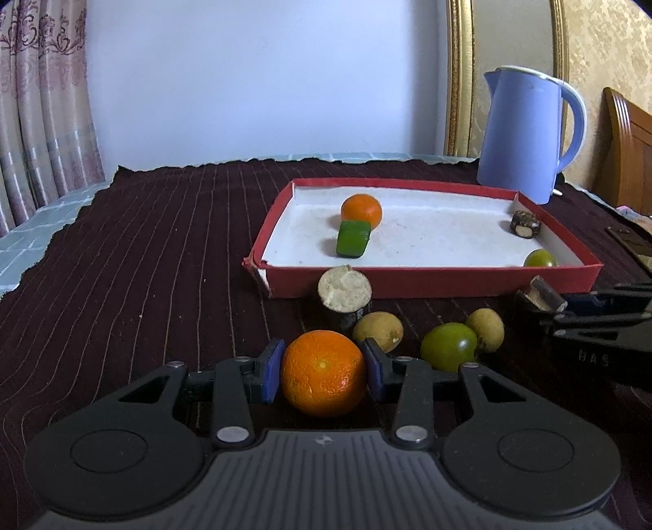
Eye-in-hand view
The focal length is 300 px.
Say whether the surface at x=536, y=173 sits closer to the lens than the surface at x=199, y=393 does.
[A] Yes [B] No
[B]
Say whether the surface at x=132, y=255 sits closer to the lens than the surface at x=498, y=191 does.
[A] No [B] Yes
[B]
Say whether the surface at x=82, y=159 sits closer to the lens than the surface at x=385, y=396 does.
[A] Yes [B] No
[B]
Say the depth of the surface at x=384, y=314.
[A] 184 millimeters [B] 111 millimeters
[A]
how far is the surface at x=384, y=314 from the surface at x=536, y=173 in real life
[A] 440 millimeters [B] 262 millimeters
[A]
